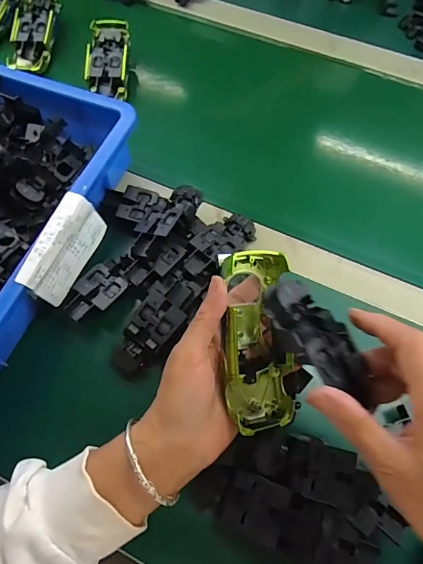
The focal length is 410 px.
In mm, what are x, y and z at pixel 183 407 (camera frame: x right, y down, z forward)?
(-19, 84, 272)

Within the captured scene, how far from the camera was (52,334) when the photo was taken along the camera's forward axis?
42.5 centimetres

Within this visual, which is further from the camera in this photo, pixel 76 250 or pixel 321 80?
pixel 321 80

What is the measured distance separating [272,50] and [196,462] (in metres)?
0.762

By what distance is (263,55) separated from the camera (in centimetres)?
77.7

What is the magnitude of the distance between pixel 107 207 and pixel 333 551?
397 millimetres

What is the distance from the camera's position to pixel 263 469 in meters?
0.337

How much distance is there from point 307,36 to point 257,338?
552mm

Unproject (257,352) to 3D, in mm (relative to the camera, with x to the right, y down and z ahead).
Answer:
(38, 58, 333)

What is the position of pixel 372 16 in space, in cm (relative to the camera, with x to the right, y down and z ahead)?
(25.0, -41.2, 63.1)

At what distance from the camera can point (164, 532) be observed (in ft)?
1.130

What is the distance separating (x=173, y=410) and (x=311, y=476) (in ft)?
0.453

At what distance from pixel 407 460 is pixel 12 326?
12.94 inches

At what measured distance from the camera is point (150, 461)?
274 millimetres

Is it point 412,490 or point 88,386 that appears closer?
point 412,490

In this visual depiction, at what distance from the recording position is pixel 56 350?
0.427 metres

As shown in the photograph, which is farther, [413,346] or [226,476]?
[226,476]

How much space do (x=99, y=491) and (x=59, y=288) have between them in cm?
19.5

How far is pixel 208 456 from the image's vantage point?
0.288m

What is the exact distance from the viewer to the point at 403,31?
607 millimetres

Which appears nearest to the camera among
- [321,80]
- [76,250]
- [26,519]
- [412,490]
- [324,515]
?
[412,490]

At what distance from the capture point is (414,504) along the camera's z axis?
21.5cm

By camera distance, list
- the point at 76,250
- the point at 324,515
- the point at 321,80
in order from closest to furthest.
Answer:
1. the point at 324,515
2. the point at 76,250
3. the point at 321,80
